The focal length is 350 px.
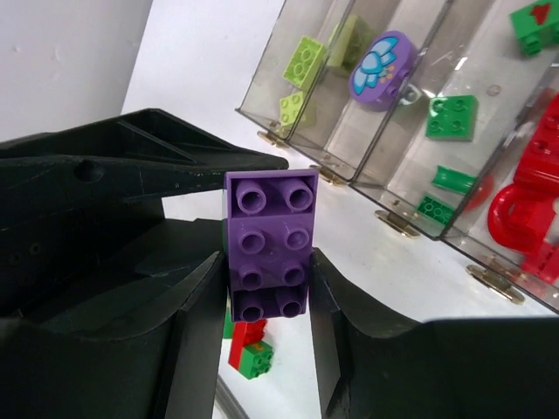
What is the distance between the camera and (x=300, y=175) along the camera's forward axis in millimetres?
119

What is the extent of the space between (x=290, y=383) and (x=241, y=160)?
1.061 feet

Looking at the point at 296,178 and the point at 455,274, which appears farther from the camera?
the point at 455,274

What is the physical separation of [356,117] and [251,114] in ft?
0.357

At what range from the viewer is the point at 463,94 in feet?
0.917

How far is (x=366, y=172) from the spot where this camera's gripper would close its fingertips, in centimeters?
15.9

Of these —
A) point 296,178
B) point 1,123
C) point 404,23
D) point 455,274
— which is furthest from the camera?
point 1,123

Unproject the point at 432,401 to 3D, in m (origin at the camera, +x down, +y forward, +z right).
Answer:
(0.020, 0.035, 0.016)

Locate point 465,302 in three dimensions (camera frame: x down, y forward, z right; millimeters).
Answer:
(73, 277, 149)

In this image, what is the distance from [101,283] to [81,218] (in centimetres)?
2.9

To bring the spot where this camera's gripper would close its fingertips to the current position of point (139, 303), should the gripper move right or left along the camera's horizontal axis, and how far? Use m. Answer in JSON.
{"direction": "left", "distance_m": 0.053}

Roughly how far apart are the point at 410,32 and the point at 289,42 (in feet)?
0.394

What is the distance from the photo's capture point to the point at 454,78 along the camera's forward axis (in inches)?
11.20

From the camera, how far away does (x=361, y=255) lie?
13.29 inches

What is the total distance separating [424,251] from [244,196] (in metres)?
0.227

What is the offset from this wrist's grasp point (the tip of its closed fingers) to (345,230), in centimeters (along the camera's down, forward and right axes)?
(0.0, 20.0, 7.0)

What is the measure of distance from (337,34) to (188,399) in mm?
294

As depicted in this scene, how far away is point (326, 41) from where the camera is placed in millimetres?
370

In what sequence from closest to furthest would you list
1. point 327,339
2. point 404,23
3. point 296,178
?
point 327,339 < point 296,178 < point 404,23

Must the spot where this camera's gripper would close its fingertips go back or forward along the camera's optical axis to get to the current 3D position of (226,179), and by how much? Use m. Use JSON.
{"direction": "back", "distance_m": 0.031}

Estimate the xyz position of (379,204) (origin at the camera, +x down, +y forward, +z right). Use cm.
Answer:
(-0.5, 26.2, 7.5)

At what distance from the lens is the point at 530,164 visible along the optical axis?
0.714 feet

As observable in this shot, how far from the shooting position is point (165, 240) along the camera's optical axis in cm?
17.4

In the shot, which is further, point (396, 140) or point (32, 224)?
point (396, 140)

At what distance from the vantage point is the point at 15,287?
0.125 m

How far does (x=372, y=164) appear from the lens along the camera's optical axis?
0.280m

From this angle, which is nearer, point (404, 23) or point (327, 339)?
point (327, 339)
